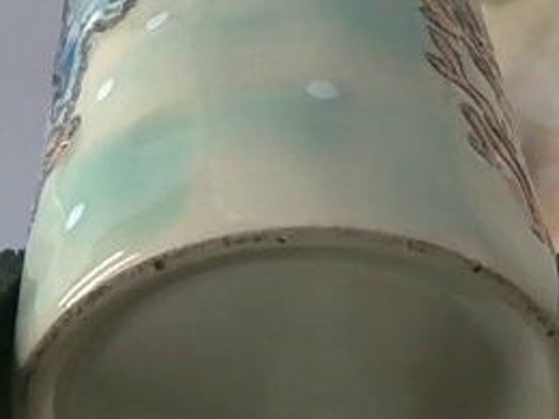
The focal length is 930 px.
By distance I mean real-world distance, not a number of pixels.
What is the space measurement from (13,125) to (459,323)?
739 millimetres

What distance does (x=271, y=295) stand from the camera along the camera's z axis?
107 millimetres

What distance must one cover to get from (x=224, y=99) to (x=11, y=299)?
41 mm

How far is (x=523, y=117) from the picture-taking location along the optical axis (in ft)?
1.711

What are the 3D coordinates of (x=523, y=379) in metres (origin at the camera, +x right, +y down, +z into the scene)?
(0.030, 0.021, 0.115)

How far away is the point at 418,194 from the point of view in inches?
4.20

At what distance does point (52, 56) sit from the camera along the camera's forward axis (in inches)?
30.78

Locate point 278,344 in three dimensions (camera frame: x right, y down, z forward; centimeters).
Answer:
(0.0, 1.6, 11.1)

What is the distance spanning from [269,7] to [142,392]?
0.174 ft

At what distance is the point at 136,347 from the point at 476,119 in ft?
0.177

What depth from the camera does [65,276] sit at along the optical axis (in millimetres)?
107

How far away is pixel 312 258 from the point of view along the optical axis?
103 mm

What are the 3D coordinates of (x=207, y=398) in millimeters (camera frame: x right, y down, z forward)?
(-9, 23, 116)

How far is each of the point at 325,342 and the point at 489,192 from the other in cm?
2.8

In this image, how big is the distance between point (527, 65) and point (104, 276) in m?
0.473

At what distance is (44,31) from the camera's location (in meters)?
0.770

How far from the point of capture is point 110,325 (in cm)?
10.7

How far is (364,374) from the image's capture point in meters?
0.115
